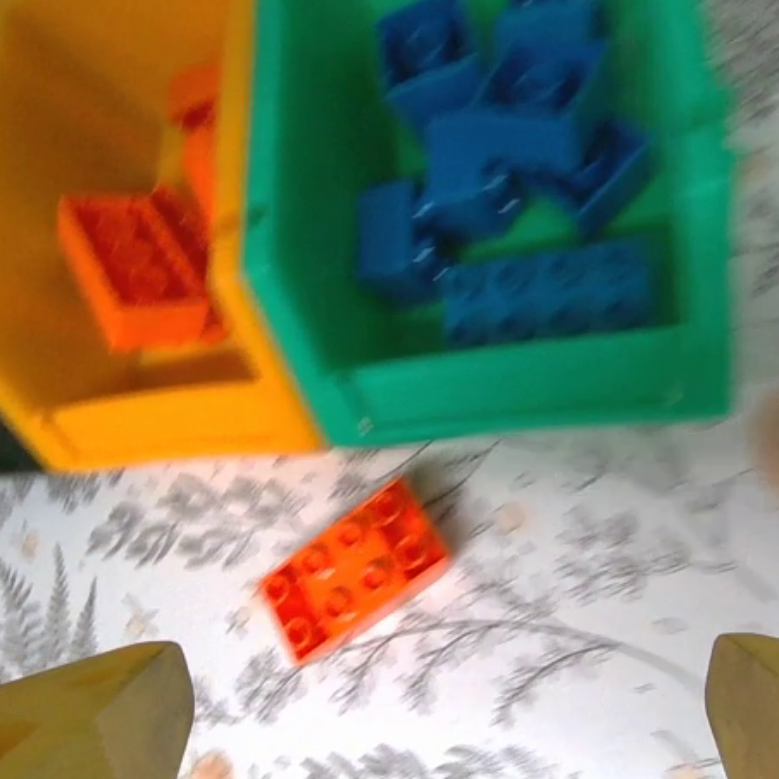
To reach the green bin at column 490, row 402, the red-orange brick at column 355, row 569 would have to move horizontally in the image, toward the right.
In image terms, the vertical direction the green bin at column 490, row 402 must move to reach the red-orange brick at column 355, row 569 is down.
